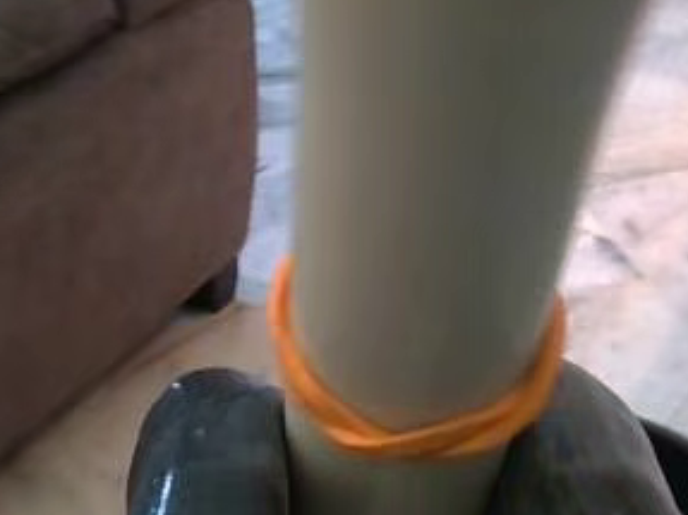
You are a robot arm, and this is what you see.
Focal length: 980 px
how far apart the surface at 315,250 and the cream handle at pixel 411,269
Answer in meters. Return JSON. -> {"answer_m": 0.007}
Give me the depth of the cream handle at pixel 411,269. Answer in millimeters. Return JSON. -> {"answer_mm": 68}
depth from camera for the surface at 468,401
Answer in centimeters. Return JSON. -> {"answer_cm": 7.4}
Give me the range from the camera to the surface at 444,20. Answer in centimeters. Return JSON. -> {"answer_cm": 8.0}
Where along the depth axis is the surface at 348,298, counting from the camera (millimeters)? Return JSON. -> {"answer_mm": 70}
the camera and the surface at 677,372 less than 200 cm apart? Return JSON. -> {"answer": true}
